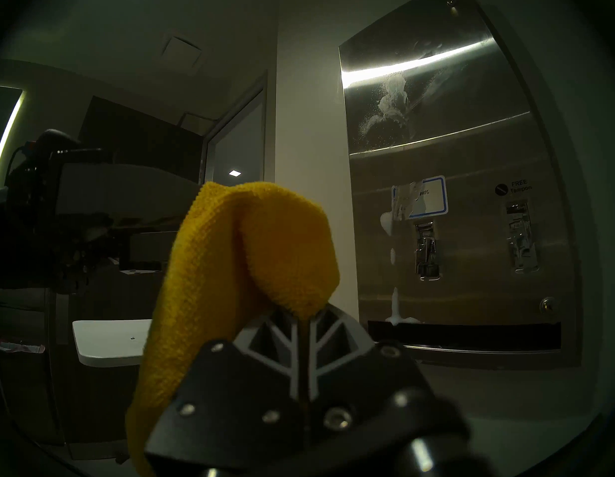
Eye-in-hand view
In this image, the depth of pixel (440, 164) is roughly 35.0 centimetres.
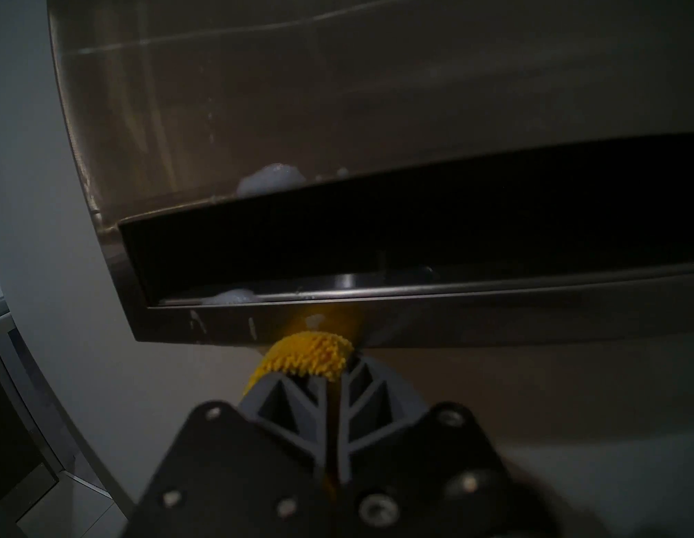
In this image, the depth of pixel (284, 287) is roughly 11.5 centimetres.
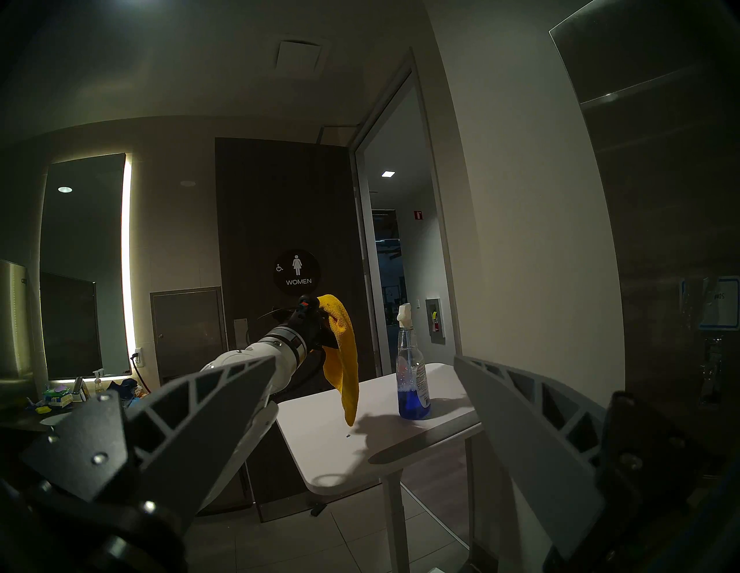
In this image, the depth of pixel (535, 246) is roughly 48.2 centimetres.
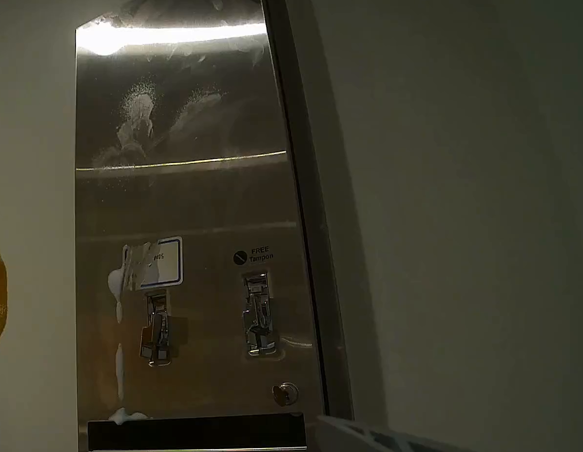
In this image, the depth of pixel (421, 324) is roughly 52.3 centimetres.
